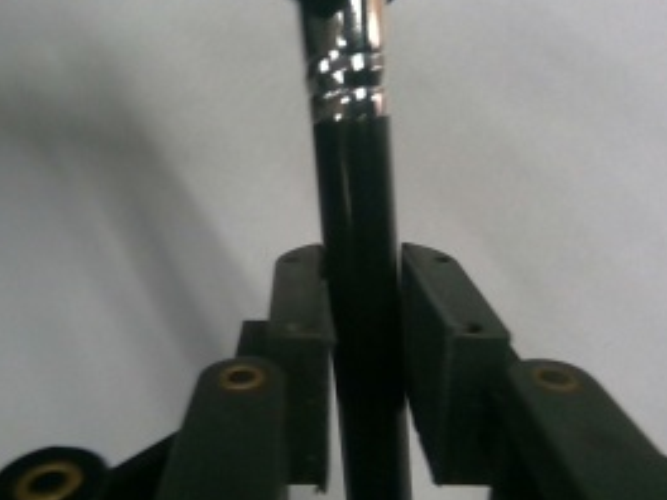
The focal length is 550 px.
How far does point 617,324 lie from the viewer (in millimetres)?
181

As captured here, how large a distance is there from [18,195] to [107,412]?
9.3 cm

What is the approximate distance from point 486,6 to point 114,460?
24.4 cm

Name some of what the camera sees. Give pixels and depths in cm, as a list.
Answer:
- ribbed silver metal ferrule [349,61]: 8.0 cm
- glossy black cylindrical handle [362,382]: 9.0 cm

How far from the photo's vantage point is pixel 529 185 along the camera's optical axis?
0.683 ft

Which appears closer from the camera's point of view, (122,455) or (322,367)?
(322,367)

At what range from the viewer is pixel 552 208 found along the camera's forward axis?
20.3 cm

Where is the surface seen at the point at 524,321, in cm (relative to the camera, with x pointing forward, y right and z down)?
(18.0, 6.2, 2.3)

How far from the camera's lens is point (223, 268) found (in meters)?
0.186

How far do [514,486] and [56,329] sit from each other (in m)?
0.153

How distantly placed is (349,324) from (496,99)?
6.75 inches

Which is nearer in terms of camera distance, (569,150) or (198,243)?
(198,243)

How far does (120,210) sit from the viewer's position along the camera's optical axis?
0.197 m

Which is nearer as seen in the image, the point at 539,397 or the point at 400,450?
the point at 539,397

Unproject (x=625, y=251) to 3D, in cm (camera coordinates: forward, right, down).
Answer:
(19.5, 10.1, 0.1)

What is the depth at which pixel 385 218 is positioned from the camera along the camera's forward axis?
8.6 centimetres

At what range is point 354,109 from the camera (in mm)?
81

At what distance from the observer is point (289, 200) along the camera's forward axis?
20.1cm
